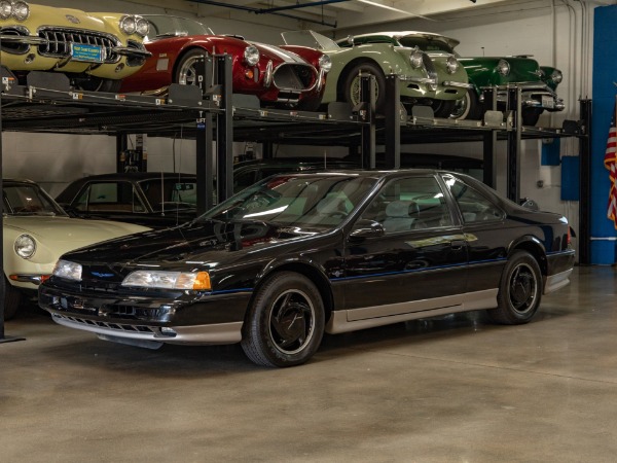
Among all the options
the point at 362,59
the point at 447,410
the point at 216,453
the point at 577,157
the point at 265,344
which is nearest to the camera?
the point at 216,453

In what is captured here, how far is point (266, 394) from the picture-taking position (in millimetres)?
5262

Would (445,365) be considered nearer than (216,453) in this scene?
No

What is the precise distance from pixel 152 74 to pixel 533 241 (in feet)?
14.5

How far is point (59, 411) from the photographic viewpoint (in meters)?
4.91

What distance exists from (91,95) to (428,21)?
1060 cm

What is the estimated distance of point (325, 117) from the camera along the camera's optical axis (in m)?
10.1

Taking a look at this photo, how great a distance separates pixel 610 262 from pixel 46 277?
32.0 ft

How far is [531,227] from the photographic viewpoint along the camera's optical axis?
25.5 ft

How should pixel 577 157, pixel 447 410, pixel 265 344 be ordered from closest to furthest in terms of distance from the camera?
pixel 447 410, pixel 265 344, pixel 577 157

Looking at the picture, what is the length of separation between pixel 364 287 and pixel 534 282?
2207 millimetres

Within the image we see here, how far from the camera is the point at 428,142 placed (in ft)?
53.1

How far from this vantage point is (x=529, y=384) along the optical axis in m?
5.52

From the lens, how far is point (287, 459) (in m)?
4.02

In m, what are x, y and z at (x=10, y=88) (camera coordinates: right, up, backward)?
(-2.32, 1.11, -7.18)

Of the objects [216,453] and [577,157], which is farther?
[577,157]

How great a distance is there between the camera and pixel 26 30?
7566 millimetres

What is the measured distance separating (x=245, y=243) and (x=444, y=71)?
6.31 meters

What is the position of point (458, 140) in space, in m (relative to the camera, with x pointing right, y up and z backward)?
(2.52, 1.53, -15.54)

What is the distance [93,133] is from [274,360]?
8030 mm

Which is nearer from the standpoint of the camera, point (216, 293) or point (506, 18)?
point (216, 293)

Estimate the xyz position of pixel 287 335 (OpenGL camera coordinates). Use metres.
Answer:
(-0.14, -0.67, -5.95)

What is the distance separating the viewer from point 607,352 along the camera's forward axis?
21.6 ft
